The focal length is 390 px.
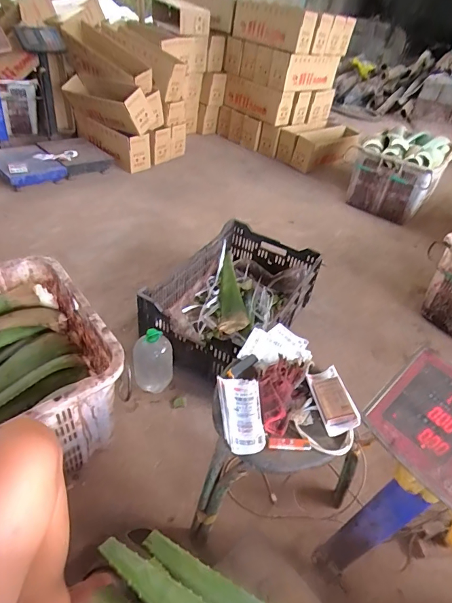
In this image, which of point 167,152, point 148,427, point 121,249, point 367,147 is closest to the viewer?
point 148,427

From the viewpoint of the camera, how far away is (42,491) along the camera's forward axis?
1.687 feet

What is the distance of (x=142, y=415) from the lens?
1.16 metres

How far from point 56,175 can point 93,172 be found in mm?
282

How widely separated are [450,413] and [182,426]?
771 mm

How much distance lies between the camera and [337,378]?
830 mm

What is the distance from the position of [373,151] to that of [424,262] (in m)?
0.76

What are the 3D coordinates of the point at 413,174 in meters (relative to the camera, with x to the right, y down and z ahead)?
(1.073, -0.728, 2.243)

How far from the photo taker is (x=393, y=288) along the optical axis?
6.031ft

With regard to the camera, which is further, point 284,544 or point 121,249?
point 121,249

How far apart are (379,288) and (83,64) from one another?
2.23m

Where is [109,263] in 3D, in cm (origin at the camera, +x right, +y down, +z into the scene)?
(-52.9, -17.1, 178.2)

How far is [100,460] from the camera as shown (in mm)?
1044

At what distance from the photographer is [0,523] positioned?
0.49 metres

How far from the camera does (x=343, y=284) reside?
1.81 meters

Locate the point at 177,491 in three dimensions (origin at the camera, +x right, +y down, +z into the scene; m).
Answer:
(-0.124, 0.485, 1.004)

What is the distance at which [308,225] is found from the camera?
2.19 m

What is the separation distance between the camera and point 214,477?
2.538 ft

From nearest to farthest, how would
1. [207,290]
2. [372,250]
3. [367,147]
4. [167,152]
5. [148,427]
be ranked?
1. [148,427]
2. [207,290]
3. [372,250]
4. [367,147]
5. [167,152]

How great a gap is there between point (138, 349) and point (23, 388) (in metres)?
0.30

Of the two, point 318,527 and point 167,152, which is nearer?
point 318,527

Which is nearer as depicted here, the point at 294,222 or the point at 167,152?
the point at 294,222

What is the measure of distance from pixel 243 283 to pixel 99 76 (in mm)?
1843
